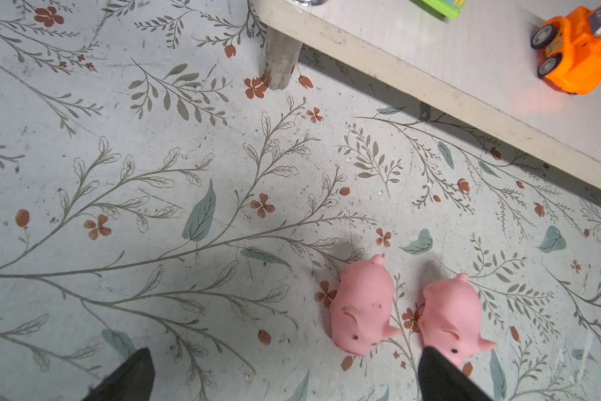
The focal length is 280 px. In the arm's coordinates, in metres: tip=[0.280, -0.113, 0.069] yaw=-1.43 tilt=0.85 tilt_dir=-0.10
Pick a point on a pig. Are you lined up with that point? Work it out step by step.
Pig: pixel (361, 306)
Spot straight below the gripper: (253, 348)
Offset right in the picture: about 0.051 m
Offset up in the picture: about 0.019 m
Picture right, in the arm's axes = (cos(yaw), sin(yaw)) = (cos(-1.43), sin(-1.43)) = (0.140, -0.990)
Picture up, in the arm's axes = (-sin(yaw), cos(yaw)) = (0.990, 0.140)
Move = offset right * picture right + offset up * picture up = 0.051 * (0.140, -0.990) + 0.019 * (0.990, 0.140) = (0.026, -0.048) m
New position = tip + move = (0.280, -0.113) + (0.026, -0.048) = (0.306, -0.161) m
Distance to move = sqrt(0.026^2 + (-0.048)^2) = 0.055 m
Lined up (within 0.02 m)? 0.055 >= 0.02, so no
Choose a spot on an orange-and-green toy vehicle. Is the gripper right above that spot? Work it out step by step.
Orange-and-green toy vehicle: pixel (574, 38)
Spot straight below the gripper: (253, 348)
Offset right in the picture: about 0.167 m
Offset up in the picture: about 0.154 m
Picture right, in the arm's axes = (cos(yaw), sin(yaw)) = (cos(-1.43), sin(-1.43)) = (0.140, -0.990)
Picture up, in the arm's axes = (-sin(yaw), cos(yaw)) = (0.990, 0.140)
Move = offset right * picture right + offset up * picture up = 0.167 * (0.140, -0.990) + 0.154 * (0.990, 0.140) = (0.176, -0.144) m
New position = tip + move = (0.280, -0.113) + (0.176, -0.144) = (0.456, -0.257) m
Distance to move = sqrt(0.176^2 + (-0.144)^2) = 0.227 m
Lined up (within 0.02 m)? 0.227 >= 0.02, so no
